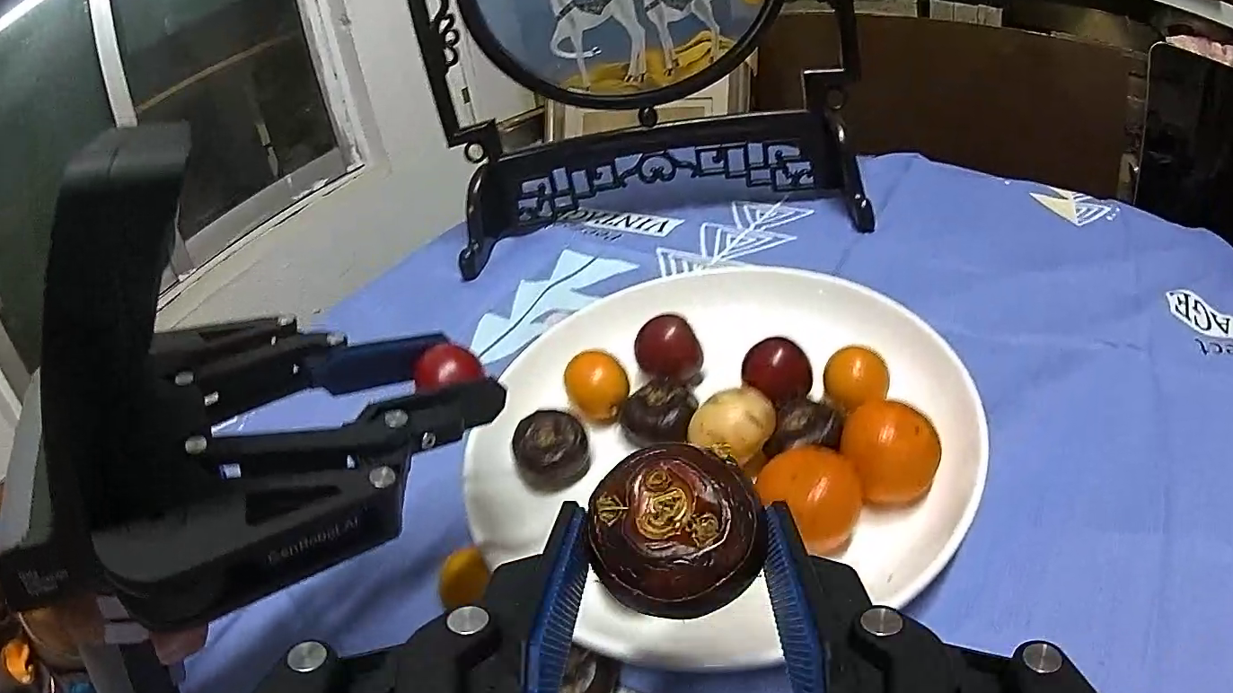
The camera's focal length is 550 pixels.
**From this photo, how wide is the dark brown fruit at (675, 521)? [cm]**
3.6cm.

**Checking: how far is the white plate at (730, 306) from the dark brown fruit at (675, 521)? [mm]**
257mm.

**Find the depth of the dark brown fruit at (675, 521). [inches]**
4.3in.

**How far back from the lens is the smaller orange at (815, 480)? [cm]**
20.7cm.

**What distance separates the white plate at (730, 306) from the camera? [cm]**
35.2cm.

